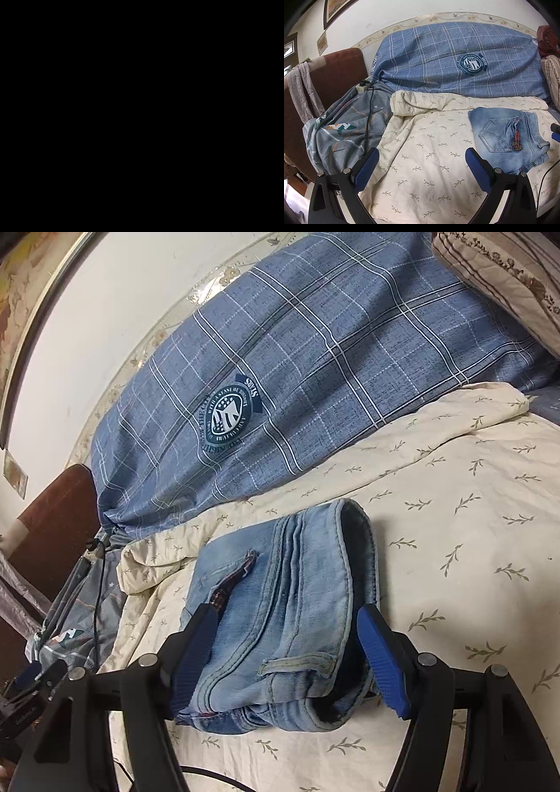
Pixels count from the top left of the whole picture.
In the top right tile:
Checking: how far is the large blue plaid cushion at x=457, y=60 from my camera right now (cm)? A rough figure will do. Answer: 45 centimetres.
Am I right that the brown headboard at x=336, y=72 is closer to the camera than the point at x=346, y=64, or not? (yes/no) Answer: Yes.
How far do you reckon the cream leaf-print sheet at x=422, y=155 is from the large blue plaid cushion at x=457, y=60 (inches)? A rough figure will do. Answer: 18 inches.
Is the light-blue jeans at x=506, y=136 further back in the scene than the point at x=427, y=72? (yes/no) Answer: No.
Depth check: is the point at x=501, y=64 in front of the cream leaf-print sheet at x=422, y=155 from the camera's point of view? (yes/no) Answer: No.
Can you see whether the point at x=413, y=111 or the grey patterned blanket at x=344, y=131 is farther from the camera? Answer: The point at x=413, y=111.
